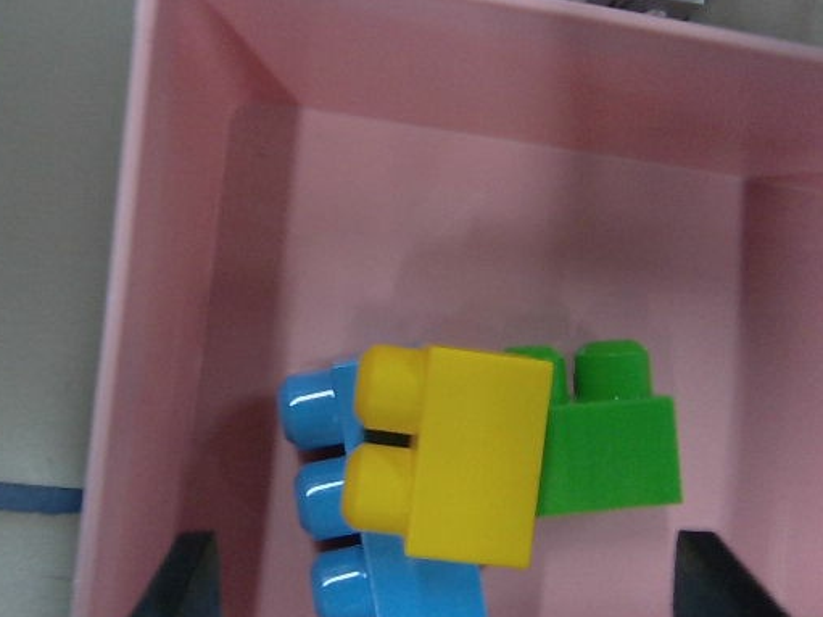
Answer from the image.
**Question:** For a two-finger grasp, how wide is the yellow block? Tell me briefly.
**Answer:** The true width of the yellow block is 6.0 cm.

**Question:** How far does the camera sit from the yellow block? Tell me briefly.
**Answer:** In camera coordinates, the yellow block has a depth of 23.1 cm.

